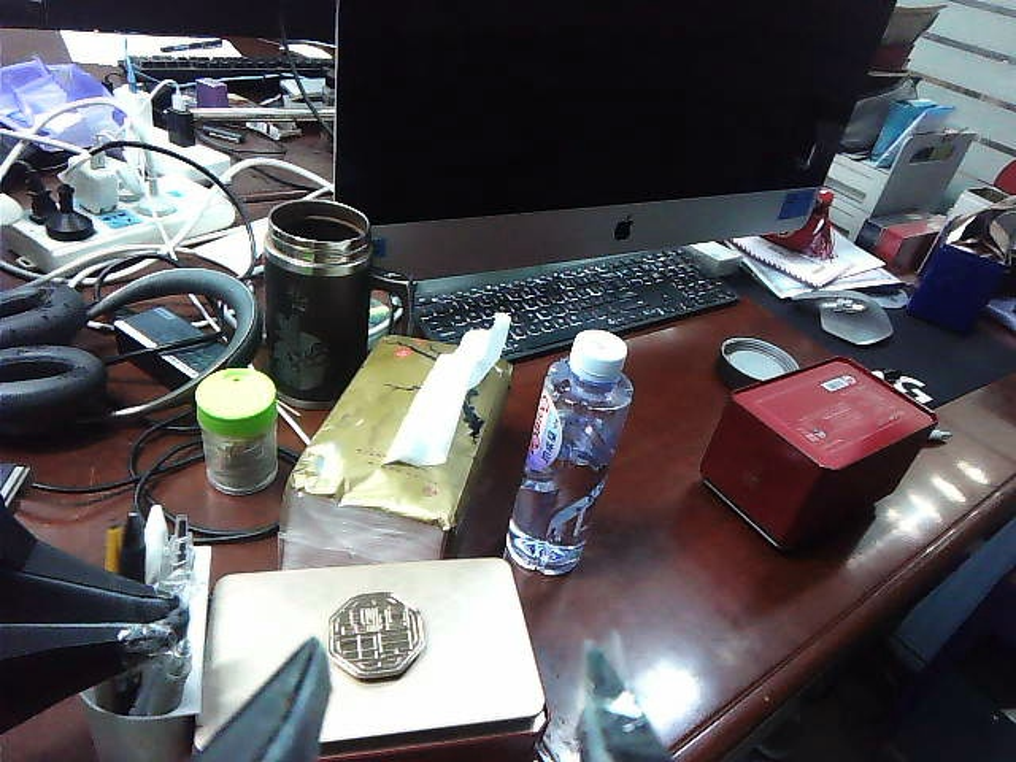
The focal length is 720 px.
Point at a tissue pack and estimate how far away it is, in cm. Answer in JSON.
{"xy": [354, 508], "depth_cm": 41.8}
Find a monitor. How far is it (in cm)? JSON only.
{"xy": [516, 134], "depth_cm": 64.5}
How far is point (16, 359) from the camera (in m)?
0.522
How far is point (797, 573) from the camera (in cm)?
55.5
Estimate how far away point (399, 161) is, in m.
0.596
